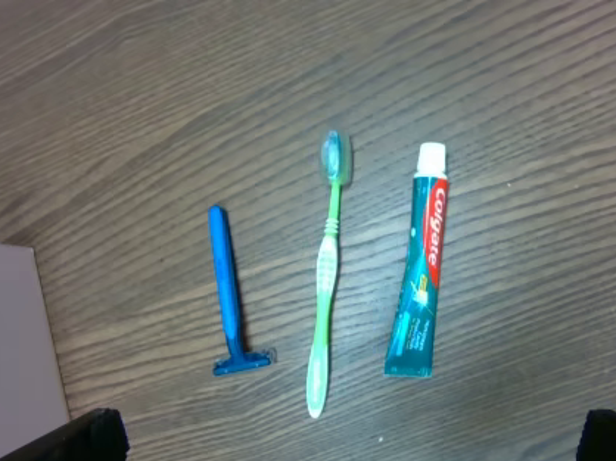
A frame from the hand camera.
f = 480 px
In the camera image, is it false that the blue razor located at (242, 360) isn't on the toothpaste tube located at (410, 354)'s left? Yes.
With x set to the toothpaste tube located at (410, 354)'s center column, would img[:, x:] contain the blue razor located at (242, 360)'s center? No.
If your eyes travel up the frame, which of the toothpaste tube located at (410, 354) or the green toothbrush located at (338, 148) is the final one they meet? The green toothbrush.
